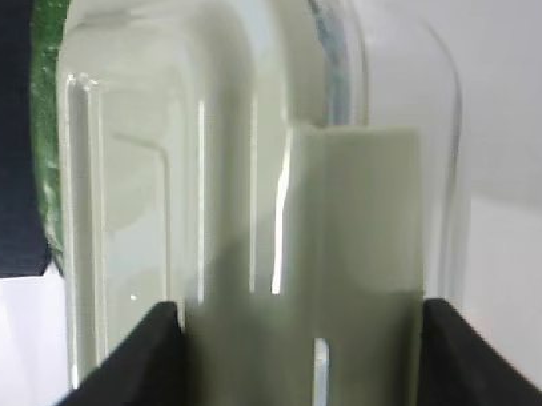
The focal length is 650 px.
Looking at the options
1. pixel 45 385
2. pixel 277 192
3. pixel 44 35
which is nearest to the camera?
pixel 277 192

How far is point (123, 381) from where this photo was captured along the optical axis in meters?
0.089

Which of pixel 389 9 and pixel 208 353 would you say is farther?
pixel 389 9

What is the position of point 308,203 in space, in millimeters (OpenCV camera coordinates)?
(5, 0, 93)

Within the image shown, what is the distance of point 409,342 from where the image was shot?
105 millimetres

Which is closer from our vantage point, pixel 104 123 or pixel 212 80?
pixel 212 80

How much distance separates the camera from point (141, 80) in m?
0.122

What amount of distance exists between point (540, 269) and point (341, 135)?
75mm

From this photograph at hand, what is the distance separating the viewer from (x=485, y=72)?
15.0 centimetres

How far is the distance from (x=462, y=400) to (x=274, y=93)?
0.049 meters

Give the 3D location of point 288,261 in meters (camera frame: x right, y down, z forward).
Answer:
(0.003, 0.009, 0.095)

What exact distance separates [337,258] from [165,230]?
4.1 cm

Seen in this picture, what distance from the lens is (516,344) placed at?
0.489 ft

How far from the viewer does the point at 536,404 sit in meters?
0.081

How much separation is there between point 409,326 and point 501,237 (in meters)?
0.057

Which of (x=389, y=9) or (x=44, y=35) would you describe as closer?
(x=389, y=9)

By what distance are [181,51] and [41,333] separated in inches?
14.32

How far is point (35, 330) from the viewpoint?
0.439 metres

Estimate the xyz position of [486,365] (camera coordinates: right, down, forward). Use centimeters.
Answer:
(3.0, 2.3, 9.1)

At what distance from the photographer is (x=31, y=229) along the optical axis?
0.382 m

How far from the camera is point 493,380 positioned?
87 millimetres

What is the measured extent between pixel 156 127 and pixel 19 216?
27.9 cm

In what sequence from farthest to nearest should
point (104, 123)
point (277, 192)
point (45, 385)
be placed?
point (45, 385) → point (104, 123) → point (277, 192)
